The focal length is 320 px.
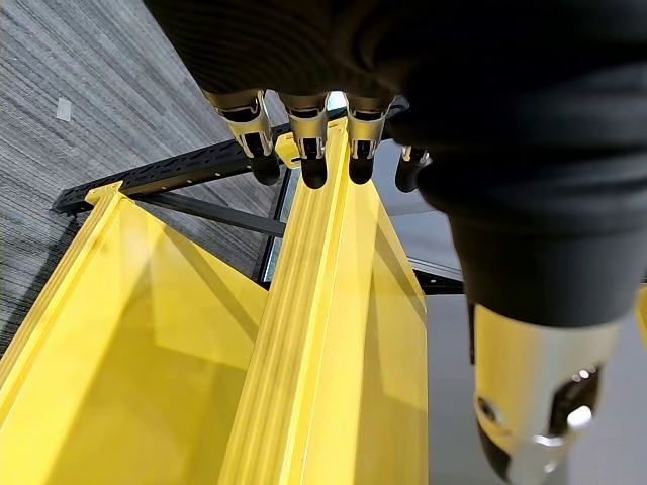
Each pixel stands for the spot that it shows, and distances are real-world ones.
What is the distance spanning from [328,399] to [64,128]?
68.3 cm

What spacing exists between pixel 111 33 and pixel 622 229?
2.987 feet

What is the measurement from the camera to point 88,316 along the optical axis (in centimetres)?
40.4

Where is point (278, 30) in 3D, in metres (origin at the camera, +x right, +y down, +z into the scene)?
(-0.011, -0.048, 0.066)

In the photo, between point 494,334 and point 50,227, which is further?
point 50,227

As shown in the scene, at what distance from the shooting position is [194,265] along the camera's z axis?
557 mm

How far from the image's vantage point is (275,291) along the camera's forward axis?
237 mm

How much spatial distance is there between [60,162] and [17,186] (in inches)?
3.25

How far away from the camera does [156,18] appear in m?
0.07

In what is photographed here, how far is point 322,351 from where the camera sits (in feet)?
0.71

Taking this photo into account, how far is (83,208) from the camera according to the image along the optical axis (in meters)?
0.53

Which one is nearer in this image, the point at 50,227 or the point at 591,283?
the point at 591,283

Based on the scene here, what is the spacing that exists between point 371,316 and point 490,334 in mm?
257

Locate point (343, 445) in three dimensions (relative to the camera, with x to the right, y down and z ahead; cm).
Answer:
(0.9, 13.5, 23.0)

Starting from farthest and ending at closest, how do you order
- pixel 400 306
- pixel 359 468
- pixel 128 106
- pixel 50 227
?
pixel 128 106 → pixel 50 227 → pixel 400 306 → pixel 359 468

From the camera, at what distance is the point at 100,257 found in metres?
0.43

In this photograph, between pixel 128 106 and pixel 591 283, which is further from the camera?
pixel 128 106

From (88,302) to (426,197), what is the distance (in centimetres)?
48.0

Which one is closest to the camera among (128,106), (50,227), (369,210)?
(369,210)

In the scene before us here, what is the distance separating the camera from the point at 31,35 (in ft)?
1.73

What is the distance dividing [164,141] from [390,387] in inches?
29.13

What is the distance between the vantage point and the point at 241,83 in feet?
0.28

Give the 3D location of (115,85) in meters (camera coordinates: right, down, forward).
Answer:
(-0.446, -0.365, 0.656)
